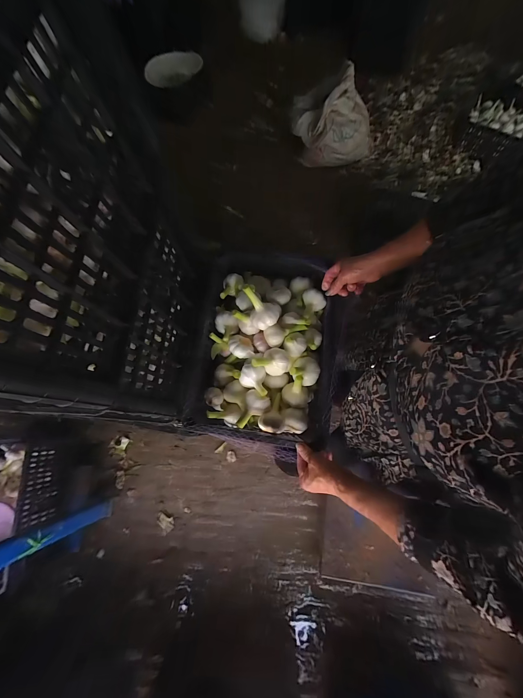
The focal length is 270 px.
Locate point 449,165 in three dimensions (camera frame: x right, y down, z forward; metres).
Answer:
(1.392, -1.351, 1.950)

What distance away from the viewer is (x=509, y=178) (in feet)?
0.958

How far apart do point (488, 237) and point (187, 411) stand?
53.4 cm

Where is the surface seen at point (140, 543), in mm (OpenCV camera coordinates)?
(-489, 791, 1099)

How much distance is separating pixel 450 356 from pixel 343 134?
7.924 feet

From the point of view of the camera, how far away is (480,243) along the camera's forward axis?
0.238m

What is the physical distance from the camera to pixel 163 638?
0.985m

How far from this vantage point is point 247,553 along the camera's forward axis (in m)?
1.058

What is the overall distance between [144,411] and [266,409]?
263 mm

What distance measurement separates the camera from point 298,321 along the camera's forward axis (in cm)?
62.5

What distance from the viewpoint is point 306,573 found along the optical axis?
1.017 m

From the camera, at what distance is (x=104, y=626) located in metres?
1.017

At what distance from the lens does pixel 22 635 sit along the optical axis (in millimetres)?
939

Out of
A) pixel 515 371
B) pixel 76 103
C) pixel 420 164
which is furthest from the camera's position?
pixel 420 164

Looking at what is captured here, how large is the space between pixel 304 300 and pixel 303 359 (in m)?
0.154

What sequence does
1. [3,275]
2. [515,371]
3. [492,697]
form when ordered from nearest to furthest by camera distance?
[515,371] → [3,275] → [492,697]

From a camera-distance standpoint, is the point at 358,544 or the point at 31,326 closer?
the point at 31,326

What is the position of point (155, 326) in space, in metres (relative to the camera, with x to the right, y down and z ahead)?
(-0.188, -0.040, 0.483)

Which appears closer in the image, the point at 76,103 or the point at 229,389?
the point at 76,103

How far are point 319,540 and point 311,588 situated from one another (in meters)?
0.155

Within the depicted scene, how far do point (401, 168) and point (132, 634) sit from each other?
3.172 m

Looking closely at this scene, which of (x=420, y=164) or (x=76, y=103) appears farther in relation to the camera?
(x=420, y=164)

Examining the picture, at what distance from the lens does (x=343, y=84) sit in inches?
80.23
